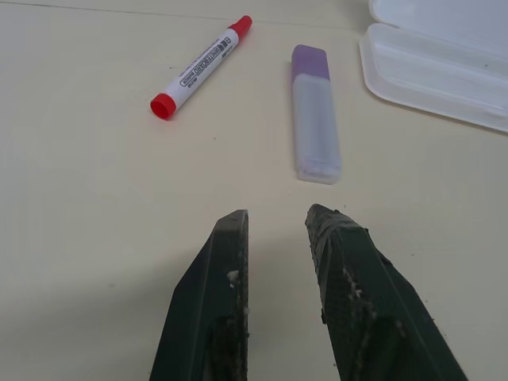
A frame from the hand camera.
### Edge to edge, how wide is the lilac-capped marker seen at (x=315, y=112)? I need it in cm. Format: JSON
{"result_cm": 2.8}

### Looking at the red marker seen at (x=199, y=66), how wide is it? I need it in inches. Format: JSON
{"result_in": 0.5}

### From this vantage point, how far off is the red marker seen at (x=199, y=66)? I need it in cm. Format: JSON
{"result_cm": 20.5}

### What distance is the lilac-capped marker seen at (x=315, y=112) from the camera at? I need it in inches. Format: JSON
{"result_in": 8.0}

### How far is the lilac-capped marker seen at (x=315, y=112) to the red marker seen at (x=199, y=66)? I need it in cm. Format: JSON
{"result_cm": 8.2}

